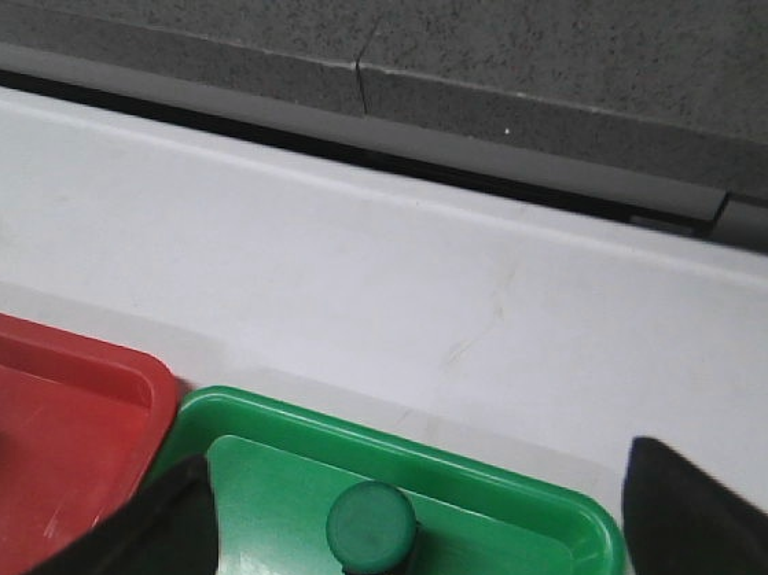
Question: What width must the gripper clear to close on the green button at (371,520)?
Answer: Approx. 3.8 cm.

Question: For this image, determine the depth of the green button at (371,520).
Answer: Approx. 28.8 cm.

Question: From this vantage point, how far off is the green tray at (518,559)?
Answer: Approx. 34.9 cm.

